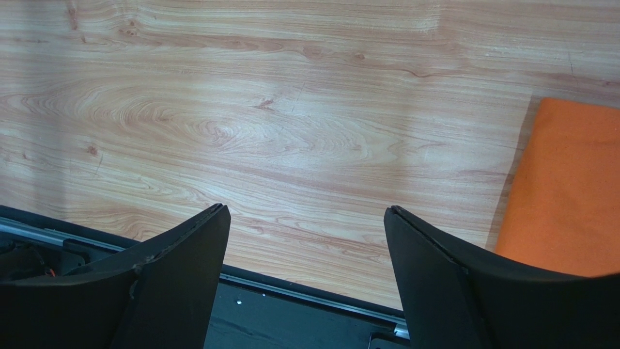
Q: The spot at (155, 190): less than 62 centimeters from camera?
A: yes
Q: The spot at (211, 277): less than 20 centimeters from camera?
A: yes
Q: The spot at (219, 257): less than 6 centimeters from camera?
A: no
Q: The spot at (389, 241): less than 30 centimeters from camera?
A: yes
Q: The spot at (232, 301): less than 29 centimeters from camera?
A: no
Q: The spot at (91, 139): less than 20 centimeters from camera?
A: no
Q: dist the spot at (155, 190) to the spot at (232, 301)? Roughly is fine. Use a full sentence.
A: In the real scene, the spot at (155, 190) and the spot at (232, 301) are separated by 18 centimeters, point to point.
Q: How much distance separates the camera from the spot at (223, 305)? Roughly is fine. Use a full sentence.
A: Measured from the camera, the spot at (223, 305) is 41 centimeters away.
